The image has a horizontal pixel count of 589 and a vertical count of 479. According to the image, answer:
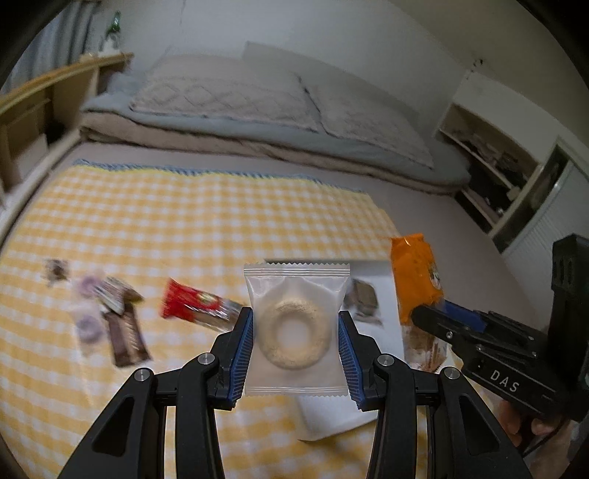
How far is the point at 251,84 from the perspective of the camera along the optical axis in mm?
719

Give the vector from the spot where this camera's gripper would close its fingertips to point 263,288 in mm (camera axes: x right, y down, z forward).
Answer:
(-18, -16, 1)

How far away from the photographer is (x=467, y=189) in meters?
1.20

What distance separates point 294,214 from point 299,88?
0.72 m

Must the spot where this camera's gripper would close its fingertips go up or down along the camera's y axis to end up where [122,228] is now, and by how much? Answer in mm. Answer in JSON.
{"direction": "up", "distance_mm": 85}

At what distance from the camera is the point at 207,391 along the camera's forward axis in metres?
0.06

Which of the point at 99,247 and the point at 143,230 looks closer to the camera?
the point at 99,247

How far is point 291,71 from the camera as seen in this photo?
0.91m

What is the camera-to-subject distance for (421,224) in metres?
0.78

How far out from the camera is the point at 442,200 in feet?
3.65

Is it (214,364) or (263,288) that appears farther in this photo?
(263,288)

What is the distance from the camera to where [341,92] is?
0.92m

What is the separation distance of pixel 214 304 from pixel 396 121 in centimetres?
121.4

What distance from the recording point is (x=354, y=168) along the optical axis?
87.9cm

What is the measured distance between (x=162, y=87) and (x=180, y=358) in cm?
85.4

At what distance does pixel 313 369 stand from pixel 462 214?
1.44 m

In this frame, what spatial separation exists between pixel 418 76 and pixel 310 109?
898mm

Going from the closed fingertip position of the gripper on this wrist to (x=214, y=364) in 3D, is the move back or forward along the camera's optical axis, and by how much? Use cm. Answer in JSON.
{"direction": "back", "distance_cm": 5.7}

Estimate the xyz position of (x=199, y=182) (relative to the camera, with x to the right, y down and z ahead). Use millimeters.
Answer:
(-226, -174, 505)

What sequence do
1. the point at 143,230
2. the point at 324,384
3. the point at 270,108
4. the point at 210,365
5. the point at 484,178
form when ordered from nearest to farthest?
the point at 210,365 → the point at 324,384 → the point at 143,230 → the point at 270,108 → the point at 484,178

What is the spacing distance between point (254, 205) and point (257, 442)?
1.479 ft

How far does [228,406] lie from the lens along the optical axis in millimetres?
64

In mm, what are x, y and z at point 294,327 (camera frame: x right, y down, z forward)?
(0, 39, 126)

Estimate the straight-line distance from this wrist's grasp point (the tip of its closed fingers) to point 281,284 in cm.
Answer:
2.0

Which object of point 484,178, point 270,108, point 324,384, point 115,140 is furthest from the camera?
point 484,178

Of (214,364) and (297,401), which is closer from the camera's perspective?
(214,364)

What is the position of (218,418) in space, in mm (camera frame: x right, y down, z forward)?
(-88, 189, 212)
